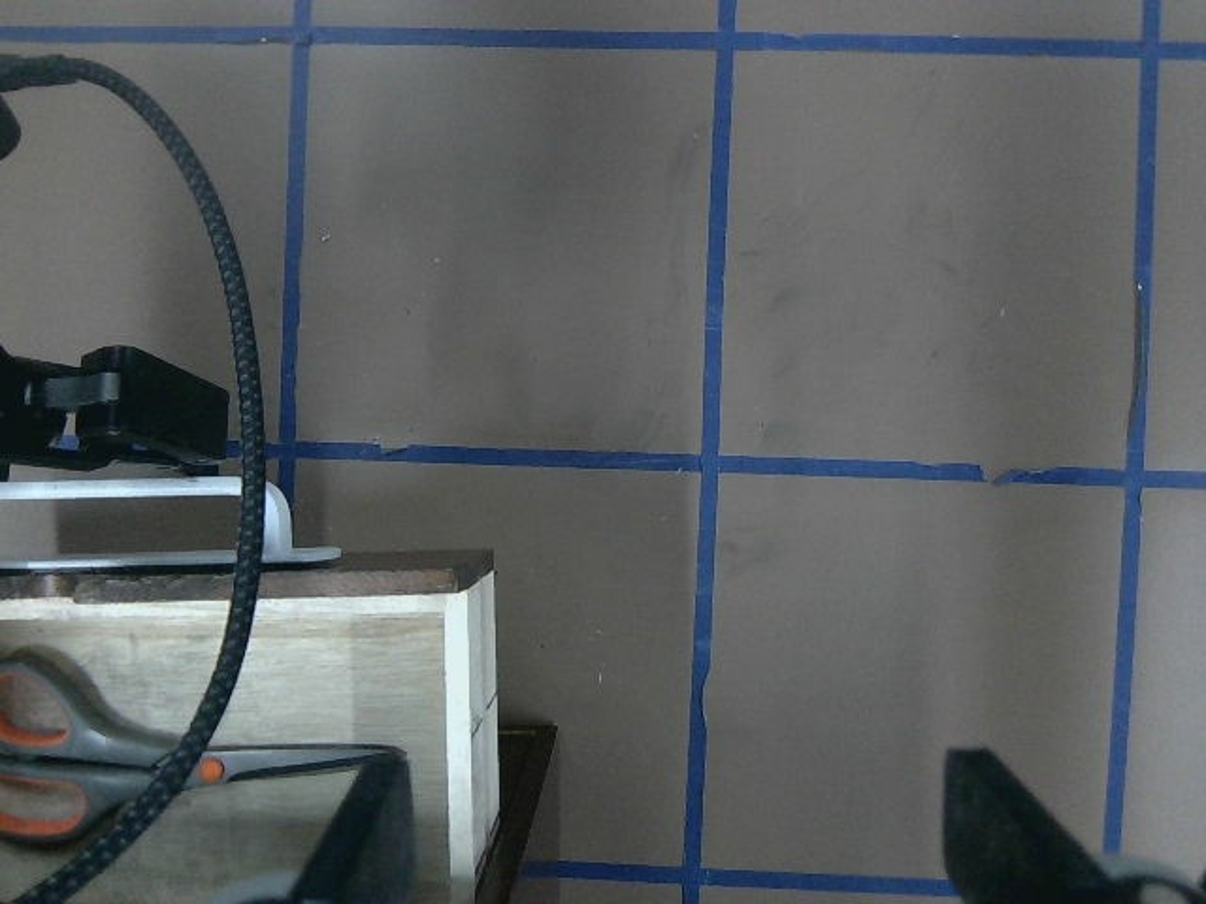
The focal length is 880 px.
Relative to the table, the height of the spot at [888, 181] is 0.0 cm.
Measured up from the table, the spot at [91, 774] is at 12.9 cm.
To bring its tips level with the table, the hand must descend 34.2 cm.
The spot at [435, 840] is 12.8 cm above the table.
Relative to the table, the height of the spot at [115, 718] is 12.8 cm.
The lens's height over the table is 50.1 cm.
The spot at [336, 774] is 12.8 cm above the table.
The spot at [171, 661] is 12.6 cm above the table.
